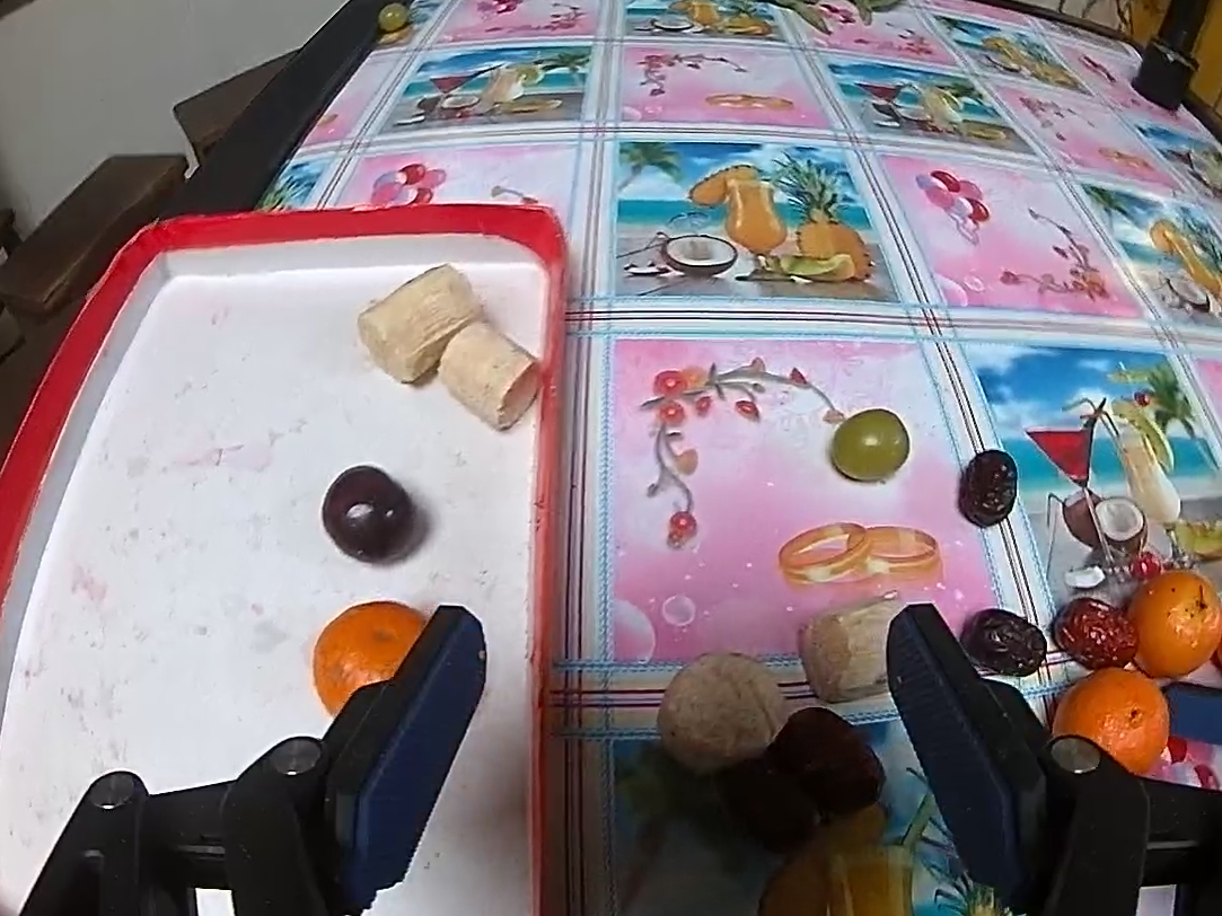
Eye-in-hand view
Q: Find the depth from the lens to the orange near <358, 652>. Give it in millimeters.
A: Around 148mm
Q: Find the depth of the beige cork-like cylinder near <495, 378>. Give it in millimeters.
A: Around 216mm
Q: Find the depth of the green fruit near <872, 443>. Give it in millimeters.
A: Around 222mm
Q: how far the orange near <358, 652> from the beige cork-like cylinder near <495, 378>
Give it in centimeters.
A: Around 9.9cm
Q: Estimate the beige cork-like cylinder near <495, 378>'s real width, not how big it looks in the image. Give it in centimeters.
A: Around 3.4cm
